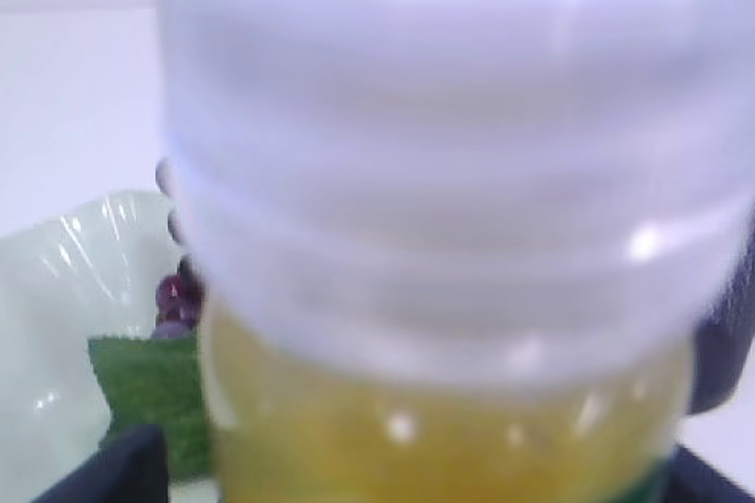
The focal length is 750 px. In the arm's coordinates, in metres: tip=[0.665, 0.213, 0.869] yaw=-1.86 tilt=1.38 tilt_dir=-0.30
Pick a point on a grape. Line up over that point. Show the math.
Grape: pixel (170, 328)
Going straight down, the gripper lands: below the image
Gap right in the image ≈ -0.073 m
Gap up in the image ≈ 0.130 m
Image right, in the arm's axes = (cos(yaw), sin(yaw)) = (cos(-1.86), sin(-1.86)) = (-0.285, -0.958)
Image up, in the arm's axes = (-sin(yaw), cos(yaw)) = (0.958, -0.285)
Move = gap right × image right + gap up × image up = -0.073 × (-0.285, -0.958) + 0.130 × (0.958, -0.285) = (0.145, 0.033) m
Goal = tip + move = (0.665, 0.213) + (0.145, 0.033) = (0.810, 0.246) m
Length of the move = √(0.145² + 0.033²) = 0.149 m
Lined up before the move (within 0.02 m)? 0.149 ≥ 0.02, so no
